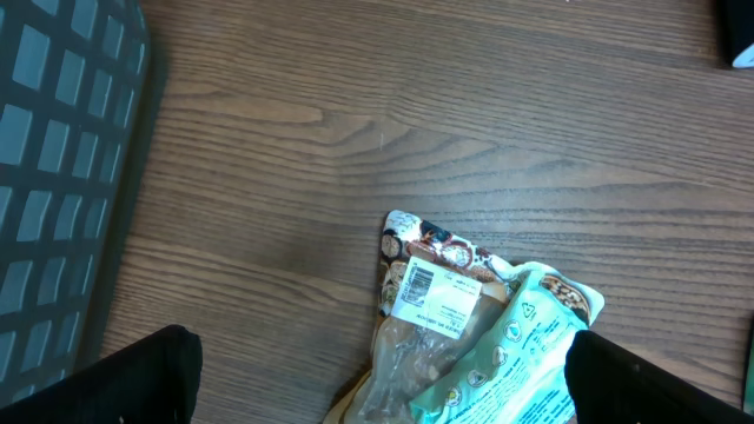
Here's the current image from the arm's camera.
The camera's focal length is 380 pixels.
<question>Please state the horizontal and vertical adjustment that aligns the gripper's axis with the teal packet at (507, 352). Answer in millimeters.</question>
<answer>It's 76 mm to the right and 100 mm down.</answer>
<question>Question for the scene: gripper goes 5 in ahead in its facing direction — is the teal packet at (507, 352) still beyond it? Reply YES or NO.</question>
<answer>NO</answer>
